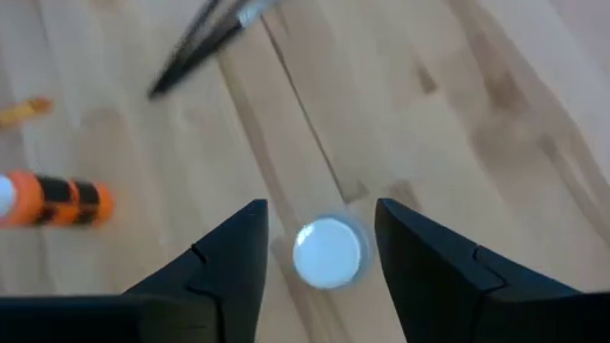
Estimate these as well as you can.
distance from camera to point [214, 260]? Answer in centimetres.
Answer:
About 7.0 cm from the camera.
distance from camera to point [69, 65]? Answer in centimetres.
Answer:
About 31.0 cm from the camera.
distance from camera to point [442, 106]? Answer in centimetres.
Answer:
About 24.9 cm from the camera.
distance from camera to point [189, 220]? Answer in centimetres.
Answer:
About 27.1 cm from the camera.
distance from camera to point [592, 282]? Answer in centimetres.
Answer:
About 22.0 cm from the camera.
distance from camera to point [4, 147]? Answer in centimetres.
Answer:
About 31.1 cm from the camera.
